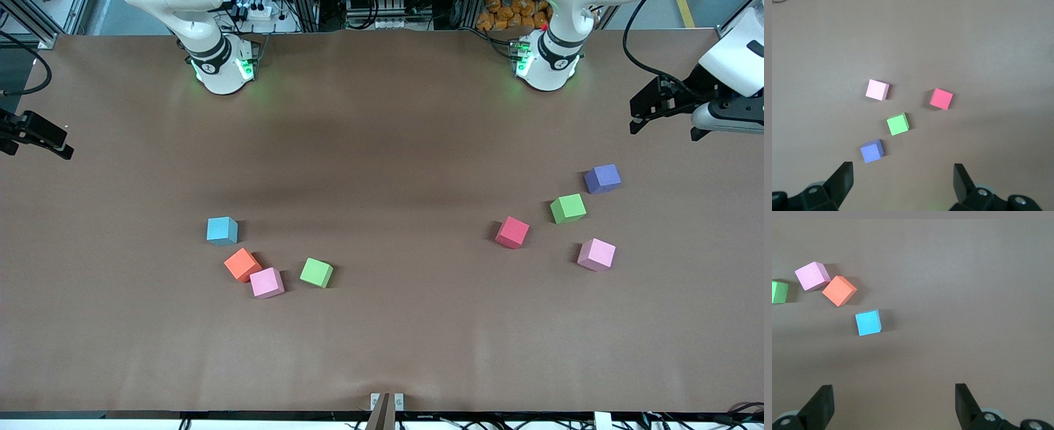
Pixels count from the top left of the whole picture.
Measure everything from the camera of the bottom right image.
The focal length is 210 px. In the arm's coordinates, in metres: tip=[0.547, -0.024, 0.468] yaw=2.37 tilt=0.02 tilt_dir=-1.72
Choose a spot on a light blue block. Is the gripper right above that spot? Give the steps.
Light blue block: pixel (867, 322)
Spot straight below the gripper: (905, 316)
Error right in the image ≈ -0.105 m
Error up in the image ≈ -0.010 m
Image right, in the arm's axes = (cos(yaw), sin(yaw)) = (cos(2.37), sin(2.37)) = (-0.717, 0.697)
Image up, in the arm's axes = (-sin(yaw), cos(yaw)) = (-0.697, -0.717)
Move = error right × image right + error up × image up = -0.105 × (-0.717, 0.697) + (-0.010) × (-0.697, -0.717) = (0.082, -0.066) m
New position = tip + move = (0.547, -0.024) + (0.082, -0.066) = (0.629, -0.090) m
Length of the move = √(0.082² + (-0.066)²) = 0.105 m
Lined up (within 0.02 m)? 0.105 ≥ 0.02, so no
